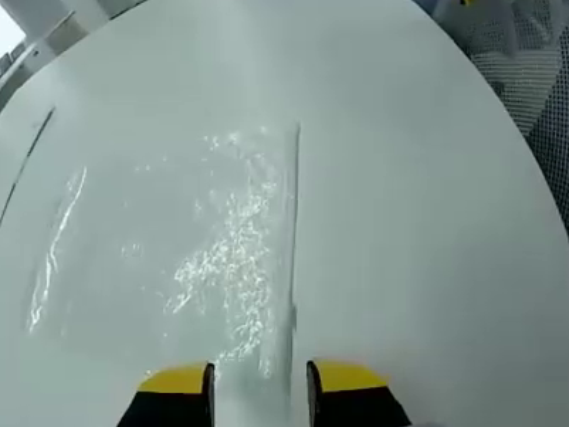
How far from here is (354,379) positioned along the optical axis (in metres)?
0.088

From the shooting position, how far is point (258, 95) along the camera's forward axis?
0.237 metres

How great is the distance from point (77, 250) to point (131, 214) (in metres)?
0.065

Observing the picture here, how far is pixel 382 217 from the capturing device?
15.9 cm

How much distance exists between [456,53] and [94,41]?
0.786 meters

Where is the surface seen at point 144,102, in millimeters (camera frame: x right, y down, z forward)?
(-152, -124, 289)

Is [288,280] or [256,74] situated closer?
[288,280]

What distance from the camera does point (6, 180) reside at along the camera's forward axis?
0.348 m

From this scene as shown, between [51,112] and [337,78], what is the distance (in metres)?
0.502

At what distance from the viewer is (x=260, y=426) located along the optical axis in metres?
0.121

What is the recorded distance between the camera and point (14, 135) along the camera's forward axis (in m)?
0.451

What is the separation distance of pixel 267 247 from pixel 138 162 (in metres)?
0.151

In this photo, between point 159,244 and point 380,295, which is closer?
point 380,295

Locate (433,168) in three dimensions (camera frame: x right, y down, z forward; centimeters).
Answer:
(9.1, -2.8, 16.6)

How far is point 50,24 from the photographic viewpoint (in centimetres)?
223.2

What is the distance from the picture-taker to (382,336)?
130 millimetres

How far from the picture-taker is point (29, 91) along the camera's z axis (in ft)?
2.020

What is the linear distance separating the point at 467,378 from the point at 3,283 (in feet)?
1.406

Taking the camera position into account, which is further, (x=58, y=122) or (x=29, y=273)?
(x=58, y=122)

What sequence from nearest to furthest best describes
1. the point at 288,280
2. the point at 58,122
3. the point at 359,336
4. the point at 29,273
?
the point at 359,336 → the point at 288,280 → the point at 29,273 → the point at 58,122

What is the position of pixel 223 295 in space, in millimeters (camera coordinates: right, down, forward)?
(-34, 46, 161)

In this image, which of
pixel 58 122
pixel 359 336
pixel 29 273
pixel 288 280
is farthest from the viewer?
pixel 58 122

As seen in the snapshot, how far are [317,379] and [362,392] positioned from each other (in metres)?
0.017
